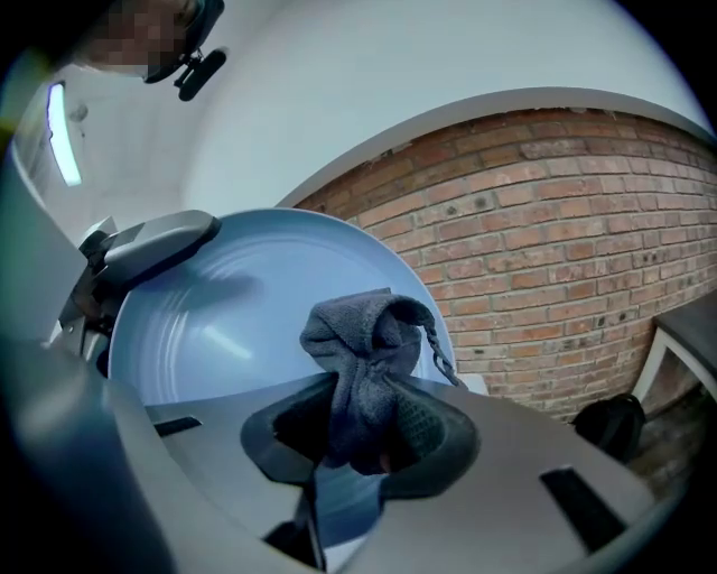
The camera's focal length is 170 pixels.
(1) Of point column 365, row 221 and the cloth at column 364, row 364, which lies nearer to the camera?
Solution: the cloth at column 364, row 364
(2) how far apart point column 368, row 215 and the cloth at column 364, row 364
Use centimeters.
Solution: about 58.7cm
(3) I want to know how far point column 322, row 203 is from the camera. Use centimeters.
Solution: about 68.4cm
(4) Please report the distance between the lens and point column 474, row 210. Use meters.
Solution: about 0.421m
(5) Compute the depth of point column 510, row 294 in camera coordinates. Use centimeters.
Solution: about 42.3cm
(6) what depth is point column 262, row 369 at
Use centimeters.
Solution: about 12.4cm
